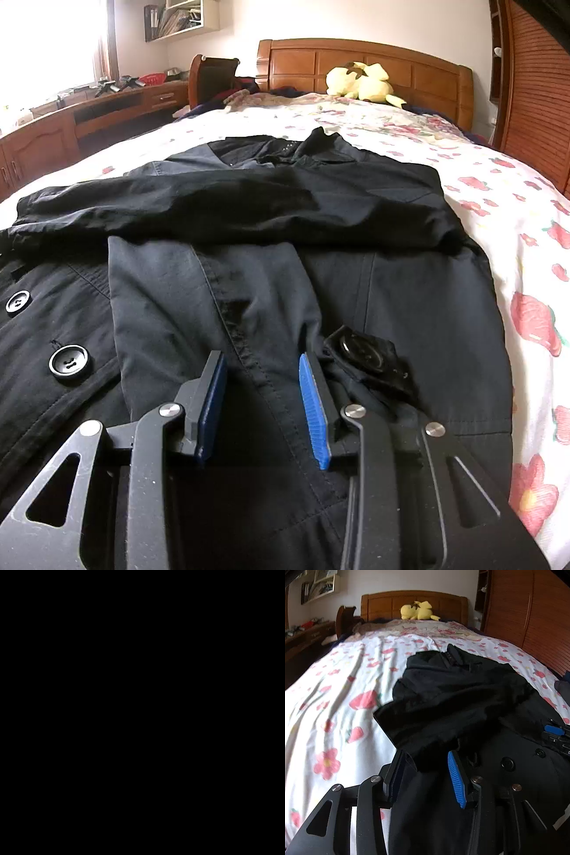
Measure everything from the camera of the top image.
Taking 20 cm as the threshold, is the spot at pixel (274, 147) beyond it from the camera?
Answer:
Yep
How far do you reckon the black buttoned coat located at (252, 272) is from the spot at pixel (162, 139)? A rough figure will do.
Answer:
66 cm or so.
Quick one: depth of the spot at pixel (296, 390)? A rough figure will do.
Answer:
The camera is 11 cm from the spot at pixel (296, 390).
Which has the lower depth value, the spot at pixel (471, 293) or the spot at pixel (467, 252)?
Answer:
The spot at pixel (471, 293) is nearer.
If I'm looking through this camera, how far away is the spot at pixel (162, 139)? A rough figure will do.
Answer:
It's roughly 60 cm from the lens.
